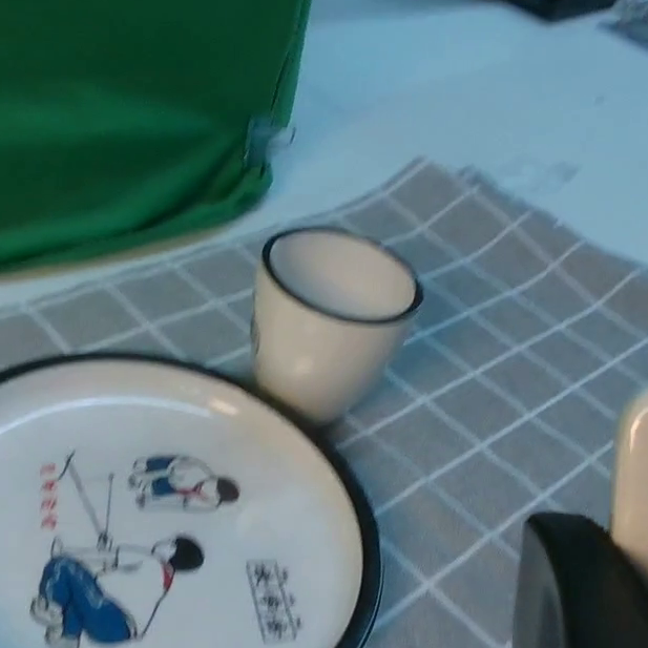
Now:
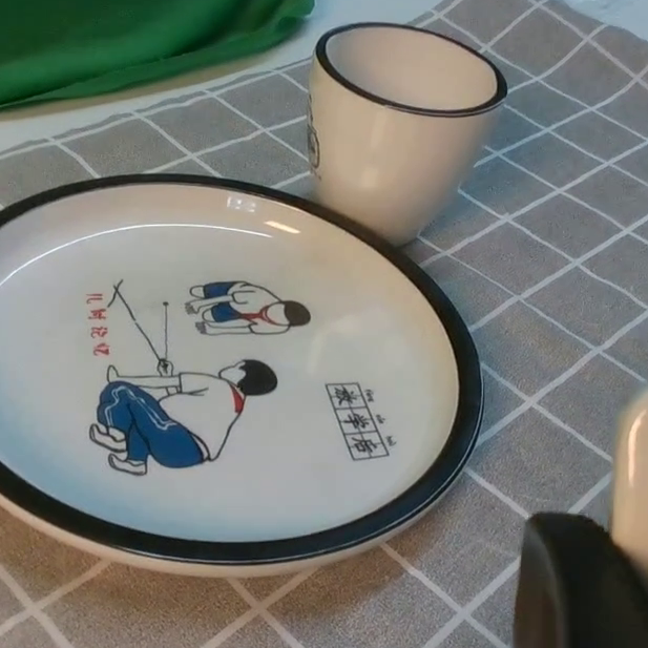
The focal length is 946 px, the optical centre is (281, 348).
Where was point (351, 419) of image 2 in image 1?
[266, 599]
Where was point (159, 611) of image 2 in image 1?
out of view
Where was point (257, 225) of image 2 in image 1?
[199, 405]
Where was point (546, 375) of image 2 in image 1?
[444, 558]
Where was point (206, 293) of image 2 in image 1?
[148, 466]
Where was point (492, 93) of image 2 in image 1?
[409, 302]
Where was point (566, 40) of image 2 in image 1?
[493, 226]
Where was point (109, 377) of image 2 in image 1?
[53, 551]
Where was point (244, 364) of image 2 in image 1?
[175, 540]
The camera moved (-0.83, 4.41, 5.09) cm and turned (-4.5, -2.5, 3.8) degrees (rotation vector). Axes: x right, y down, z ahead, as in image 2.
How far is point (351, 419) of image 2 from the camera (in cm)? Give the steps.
In image 1: (266, 599)
Lens distortion: small
Corrected for the turn = (266, 599) rotated by (4.5, 2.5, -3.8) degrees = (321, 520)
Shift in y = 520 - 419 = 101 px
Pixels from centre = 520 - 348 = 172 px
Depth = (focal length × move down - pixels from centre × move ahead) / shift = (946 × 4.41 - 172 × 5.09) / 101 = (4171.86 - 875.48) / 101 = 3296.38 / 101 = 32.6 cm
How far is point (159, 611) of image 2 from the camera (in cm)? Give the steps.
In image 1: out of view, so can't triangulate
Depth by eye ≈ 26.5 cm
